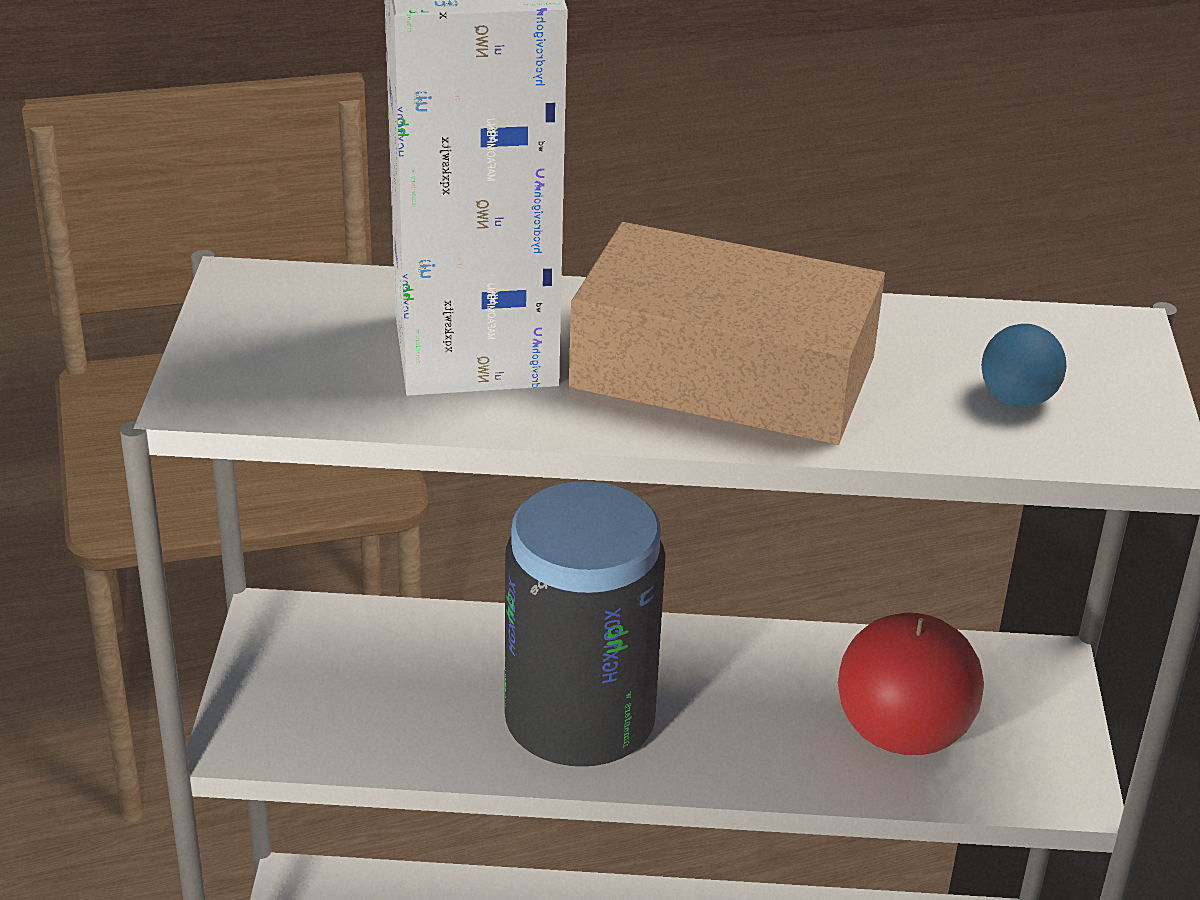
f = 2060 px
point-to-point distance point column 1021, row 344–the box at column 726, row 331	5.6 inches
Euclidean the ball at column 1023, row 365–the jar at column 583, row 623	9.9 inches
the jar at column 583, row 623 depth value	40.7 inches
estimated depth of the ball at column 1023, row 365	37.8 inches
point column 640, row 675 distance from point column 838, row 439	7.5 inches
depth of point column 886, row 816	42.5 inches
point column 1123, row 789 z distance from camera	54.7 inches
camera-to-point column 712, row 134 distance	169.4 inches
